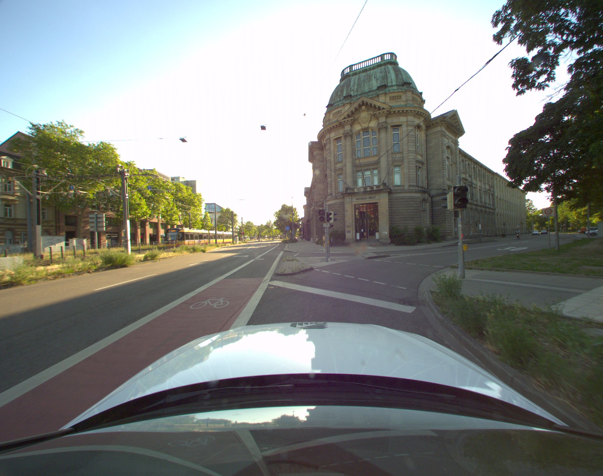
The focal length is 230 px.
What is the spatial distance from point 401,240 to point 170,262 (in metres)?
23.8

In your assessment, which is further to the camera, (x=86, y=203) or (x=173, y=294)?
(x=86, y=203)

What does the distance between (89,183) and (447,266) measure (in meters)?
47.4

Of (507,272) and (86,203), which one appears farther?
(86,203)

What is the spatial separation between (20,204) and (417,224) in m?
61.0

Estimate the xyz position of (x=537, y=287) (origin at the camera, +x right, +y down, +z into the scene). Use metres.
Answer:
(5.97, 1.29, 5.81)

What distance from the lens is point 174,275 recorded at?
31.6 feet

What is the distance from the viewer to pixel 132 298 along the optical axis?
19.3ft

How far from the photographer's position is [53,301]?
573 centimetres

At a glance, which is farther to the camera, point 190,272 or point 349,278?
point 190,272

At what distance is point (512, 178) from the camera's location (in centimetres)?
1506

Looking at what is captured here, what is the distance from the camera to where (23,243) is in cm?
3625

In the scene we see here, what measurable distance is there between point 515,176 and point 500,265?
9.43 m

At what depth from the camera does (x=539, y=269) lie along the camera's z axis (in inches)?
310

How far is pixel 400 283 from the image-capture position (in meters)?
7.28

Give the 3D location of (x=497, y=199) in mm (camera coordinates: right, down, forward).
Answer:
(47151, -8983, 55354)

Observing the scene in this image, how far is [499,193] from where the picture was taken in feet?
188

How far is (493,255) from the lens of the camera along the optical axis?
1454cm

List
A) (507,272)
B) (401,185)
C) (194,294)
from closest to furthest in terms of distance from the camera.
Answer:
(194,294) → (507,272) → (401,185)

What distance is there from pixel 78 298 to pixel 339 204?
95.5 ft

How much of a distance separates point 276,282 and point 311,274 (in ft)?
5.93

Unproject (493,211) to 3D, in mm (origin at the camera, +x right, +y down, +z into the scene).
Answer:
(44328, -5767, 53174)

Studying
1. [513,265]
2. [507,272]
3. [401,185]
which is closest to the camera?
[507,272]
